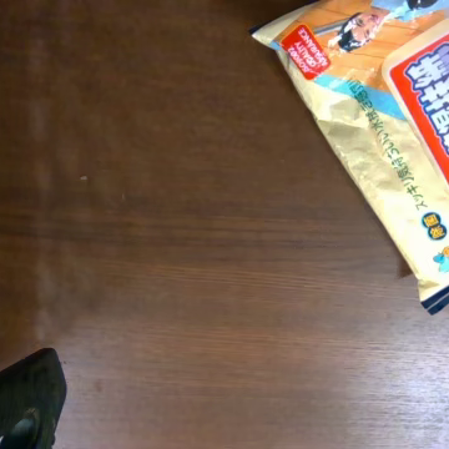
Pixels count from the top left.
**Question:** pointing at the yellow packet at [402, 72]: required horizontal and vertical move
**Answer:** 7.9 cm right, then 4.9 cm up

**Question:** Along the approach direction, how far is the yellow packet at [402, 72] past the fingertips?
**Answer:** around 17.8 cm

